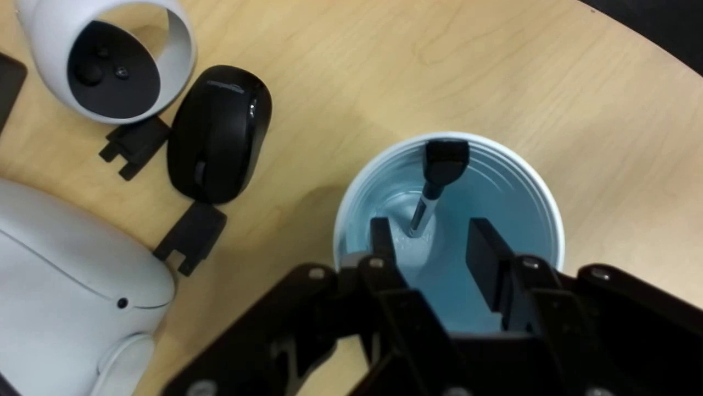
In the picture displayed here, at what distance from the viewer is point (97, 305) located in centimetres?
20.8

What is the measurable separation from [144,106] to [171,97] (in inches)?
0.77

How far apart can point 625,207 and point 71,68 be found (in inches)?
14.98

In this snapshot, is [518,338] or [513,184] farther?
[513,184]

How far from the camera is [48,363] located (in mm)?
204

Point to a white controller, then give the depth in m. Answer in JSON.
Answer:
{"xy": [183, 61], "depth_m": 0.287}

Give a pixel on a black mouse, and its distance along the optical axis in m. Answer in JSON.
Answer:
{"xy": [219, 134], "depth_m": 0.266}

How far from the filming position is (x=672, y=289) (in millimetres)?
284

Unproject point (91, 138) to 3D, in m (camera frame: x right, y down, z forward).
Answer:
(-0.194, -0.045, 0.297)

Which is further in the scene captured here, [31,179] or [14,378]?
[31,179]

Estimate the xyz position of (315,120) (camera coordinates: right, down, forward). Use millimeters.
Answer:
(-29, -58, 297)

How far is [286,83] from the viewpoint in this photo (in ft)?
0.985

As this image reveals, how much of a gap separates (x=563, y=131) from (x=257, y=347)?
0.918 feet

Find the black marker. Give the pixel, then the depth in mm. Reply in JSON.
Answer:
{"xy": [431, 192], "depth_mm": 200}

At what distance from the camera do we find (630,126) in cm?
29.2

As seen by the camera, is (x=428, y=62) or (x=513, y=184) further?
(x=428, y=62)

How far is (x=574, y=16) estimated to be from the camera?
0.299 metres

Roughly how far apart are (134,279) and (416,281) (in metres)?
0.176

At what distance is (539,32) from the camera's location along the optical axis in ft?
0.980

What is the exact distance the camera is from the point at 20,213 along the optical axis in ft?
0.733
